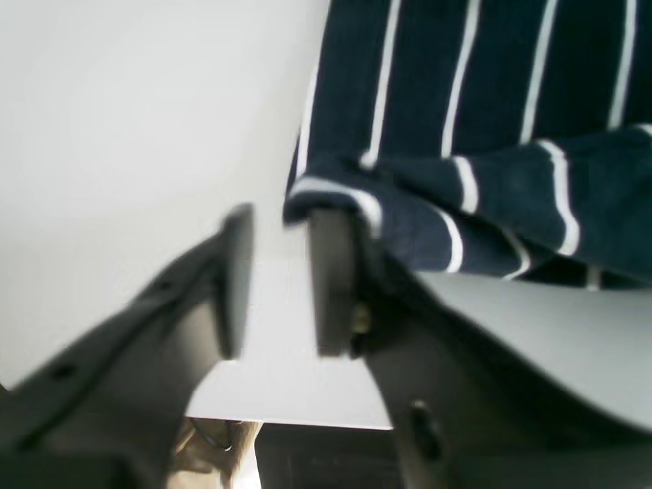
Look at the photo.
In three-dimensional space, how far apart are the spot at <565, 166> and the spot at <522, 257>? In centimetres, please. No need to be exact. 4
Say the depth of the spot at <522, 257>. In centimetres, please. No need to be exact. 15
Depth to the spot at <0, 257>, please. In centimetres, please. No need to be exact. 21
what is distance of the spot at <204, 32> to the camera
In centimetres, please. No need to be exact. 16
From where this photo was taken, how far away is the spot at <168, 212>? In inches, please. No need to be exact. 7
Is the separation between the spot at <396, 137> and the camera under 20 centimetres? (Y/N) Y
